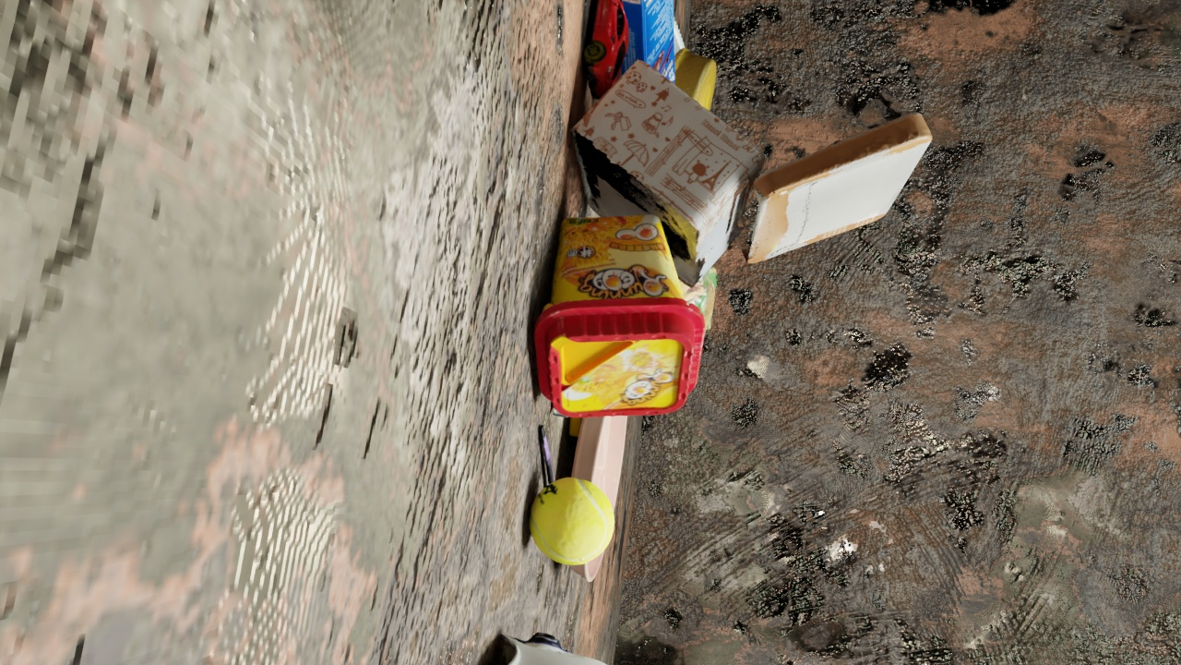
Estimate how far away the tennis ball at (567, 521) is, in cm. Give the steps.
Opposite edges: (572, 477), (572, 565)
Physical size ≈ 6.7 cm
Size in pixels = 565 - 477 = 88 px
Focal length ≈ 850 px
Distance from the camera = focal length * physical size / size in pixels = 850 * 6.7 / 88 = 64.7 cm
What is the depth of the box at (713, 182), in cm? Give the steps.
Opposite edges: (574, 127), (899, 191)
Physical size ≈ 26.8 cm
Size in pixels = sqrt((899 - 574)^2 + (191 - 127)^2) = 331 px
Distance from the camera = focal length * physical size / size in pixels = 850 * 26.8 / 331 = 68.8 cm
